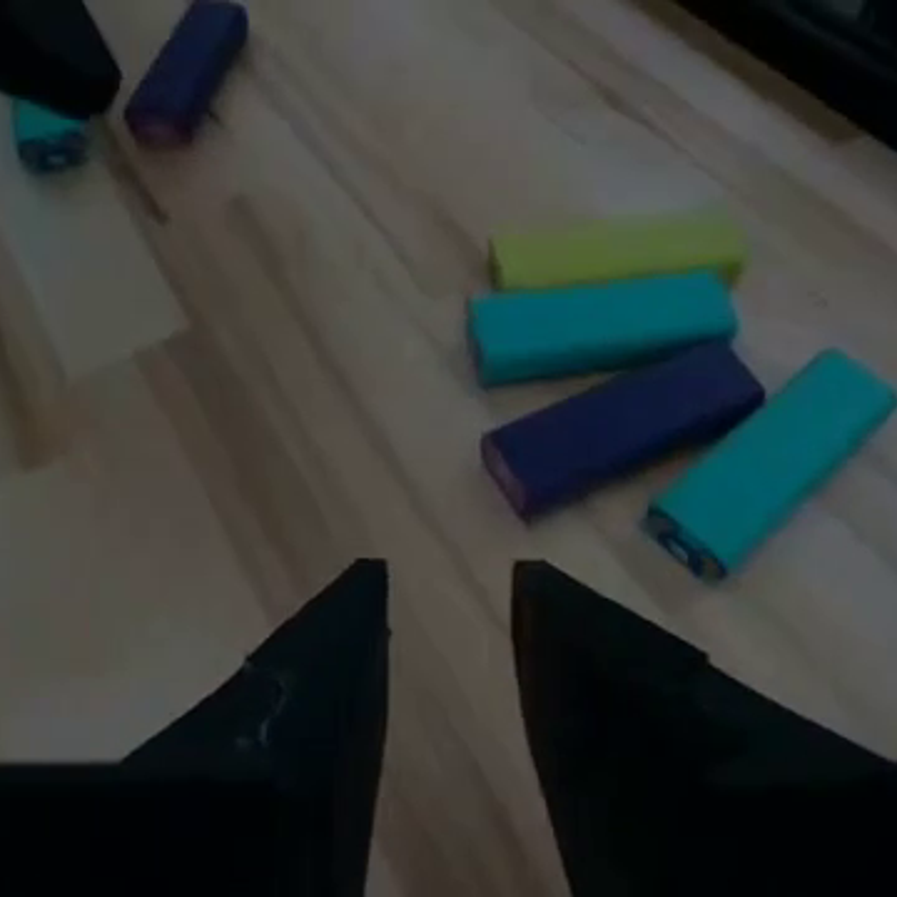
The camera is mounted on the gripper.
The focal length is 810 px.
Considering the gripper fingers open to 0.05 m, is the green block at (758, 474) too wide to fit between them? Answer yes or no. No.
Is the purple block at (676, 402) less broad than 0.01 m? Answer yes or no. No.
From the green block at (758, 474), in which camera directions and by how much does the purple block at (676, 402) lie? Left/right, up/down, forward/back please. Left by 0.016 m, up by 0.019 m and forward by 0.013 m.
